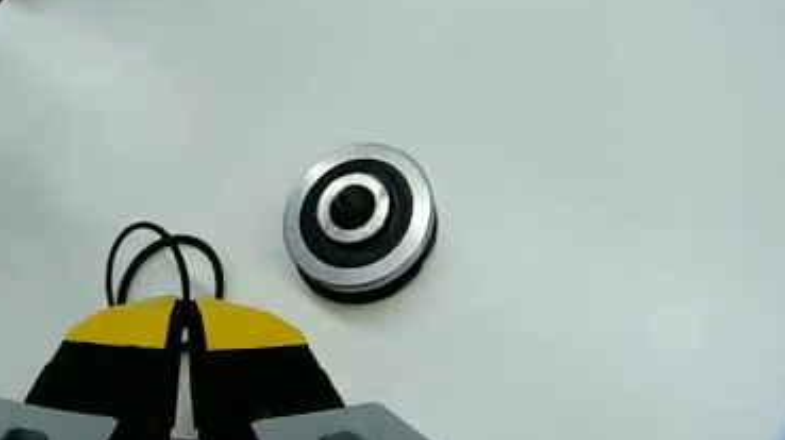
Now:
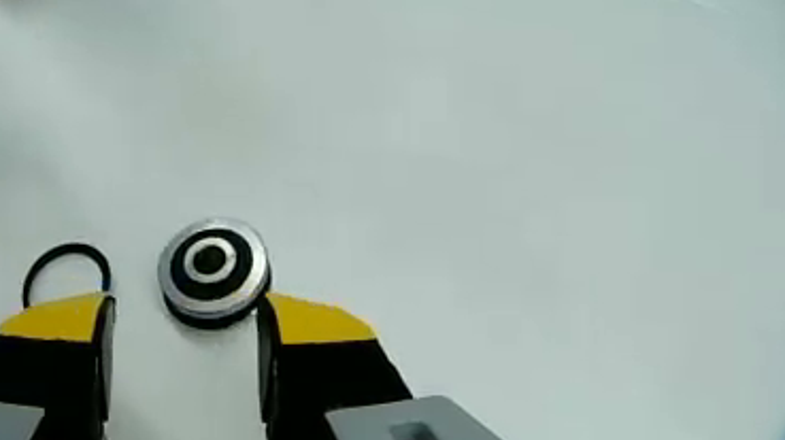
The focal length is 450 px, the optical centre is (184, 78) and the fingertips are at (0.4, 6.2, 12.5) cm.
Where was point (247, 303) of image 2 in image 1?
[416, 257]
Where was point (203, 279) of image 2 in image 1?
[350, 237]
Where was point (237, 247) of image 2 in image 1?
[386, 181]
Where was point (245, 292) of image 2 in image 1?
[412, 243]
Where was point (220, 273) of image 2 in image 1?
[372, 223]
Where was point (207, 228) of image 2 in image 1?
[337, 164]
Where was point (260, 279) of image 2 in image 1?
[427, 215]
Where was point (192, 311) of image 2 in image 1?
[342, 285]
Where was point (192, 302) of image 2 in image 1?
[341, 273]
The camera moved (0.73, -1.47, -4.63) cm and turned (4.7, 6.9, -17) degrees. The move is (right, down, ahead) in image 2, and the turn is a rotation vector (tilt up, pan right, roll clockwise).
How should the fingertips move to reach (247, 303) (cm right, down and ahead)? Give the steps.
Same point in image 1: (416, 257)
Lens distortion: too large to triangulate
Depth by eye ≈ 14.4 cm
Right of the camera ≈ 2.2 cm
Down from the camera ≈ 8.0 cm
From the fingertips = (right, down, depth) - fingertips = (2.2, 8.0, 14.4) - (0.4, 6.2, 12.5) = (1.8, 1.8, 1.9) cm
Between the fingers? no
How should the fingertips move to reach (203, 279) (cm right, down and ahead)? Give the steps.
Same point in image 1: (350, 237)
Lens distortion: too large to triangulate
Depth by eye ≈ 15.1 cm
Right of the camera ≈ 0.7 cm
Down from the camera ≈ 7.3 cm
From the fingertips = (right, down, depth) - fingertips = (0.7, 7.3, 15.1) - (0.4, 6.2, 12.5) = (0.3, 1.1, 2.6) cm
Between the fingers? no
